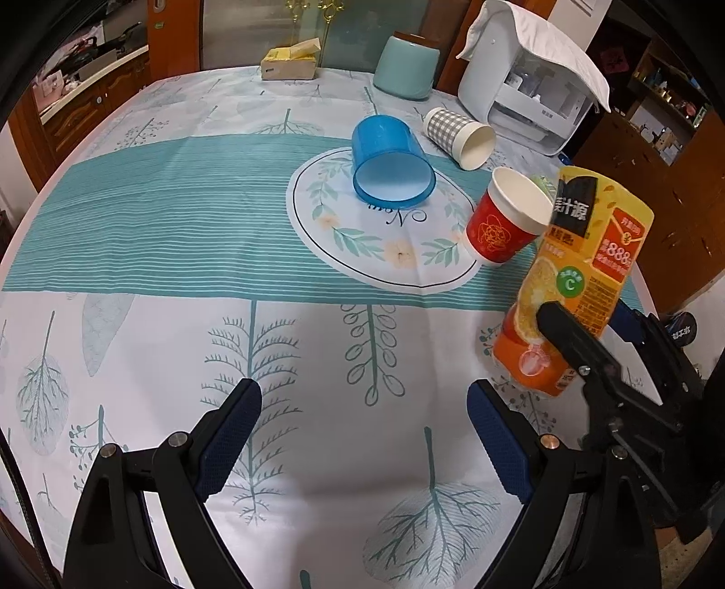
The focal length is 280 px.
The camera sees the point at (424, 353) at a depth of 19 centimetres.
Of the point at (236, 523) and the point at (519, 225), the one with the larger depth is the point at (519, 225).
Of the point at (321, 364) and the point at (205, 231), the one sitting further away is the point at (205, 231).
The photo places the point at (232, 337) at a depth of 16 centimetres.
